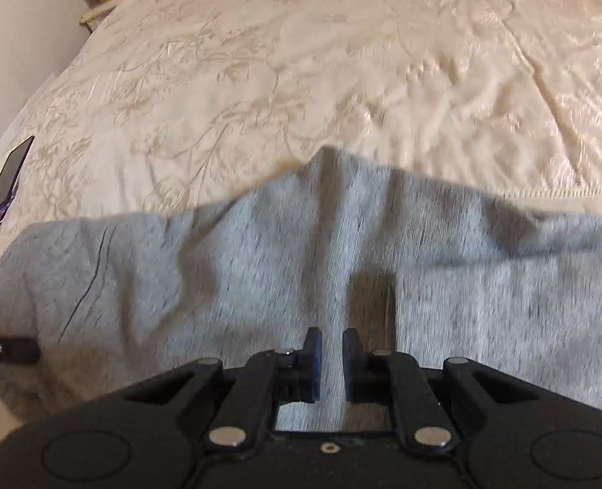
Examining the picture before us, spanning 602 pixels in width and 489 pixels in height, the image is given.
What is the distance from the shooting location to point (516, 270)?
18.3 cm

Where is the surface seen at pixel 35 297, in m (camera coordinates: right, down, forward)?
(-0.246, 0.046, 0.249)

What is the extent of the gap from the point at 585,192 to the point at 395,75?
208 millimetres

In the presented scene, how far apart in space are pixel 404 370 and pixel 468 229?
0.453ft

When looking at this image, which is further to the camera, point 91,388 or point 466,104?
point 466,104

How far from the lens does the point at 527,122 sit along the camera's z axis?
24.8cm

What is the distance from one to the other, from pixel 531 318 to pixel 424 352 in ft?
0.245

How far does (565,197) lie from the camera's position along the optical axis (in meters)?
0.210

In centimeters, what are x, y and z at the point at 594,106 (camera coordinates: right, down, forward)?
(30.5, -15.1, 24.9)

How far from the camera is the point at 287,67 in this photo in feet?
1.123

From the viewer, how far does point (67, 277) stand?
0.832 ft

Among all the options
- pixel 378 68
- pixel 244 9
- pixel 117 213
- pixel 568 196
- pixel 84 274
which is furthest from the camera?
pixel 244 9

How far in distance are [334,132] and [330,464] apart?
0.260 metres

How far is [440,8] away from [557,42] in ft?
0.571

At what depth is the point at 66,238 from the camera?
27.6cm

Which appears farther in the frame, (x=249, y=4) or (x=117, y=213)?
(x=249, y=4)

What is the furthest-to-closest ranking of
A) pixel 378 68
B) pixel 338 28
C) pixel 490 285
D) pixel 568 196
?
pixel 338 28, pixel 378 68, pixel 568 196, pixel 490 285

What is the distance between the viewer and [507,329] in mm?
170

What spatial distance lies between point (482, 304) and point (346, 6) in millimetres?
444

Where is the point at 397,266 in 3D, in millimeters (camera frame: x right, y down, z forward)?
(56, 13, 196)

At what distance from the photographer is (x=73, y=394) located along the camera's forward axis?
194mm

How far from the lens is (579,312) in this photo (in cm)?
16.1

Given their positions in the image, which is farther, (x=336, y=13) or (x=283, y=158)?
(x=336, y=13)
